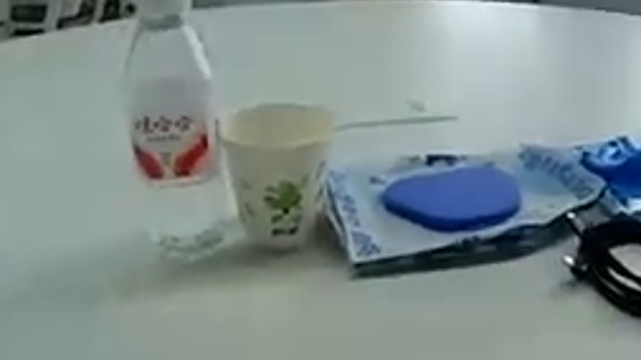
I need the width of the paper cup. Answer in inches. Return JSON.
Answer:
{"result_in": 2.3}
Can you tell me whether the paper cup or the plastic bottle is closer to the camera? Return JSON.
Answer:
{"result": "plastic bottle"}
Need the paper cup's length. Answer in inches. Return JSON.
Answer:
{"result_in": 3.7}
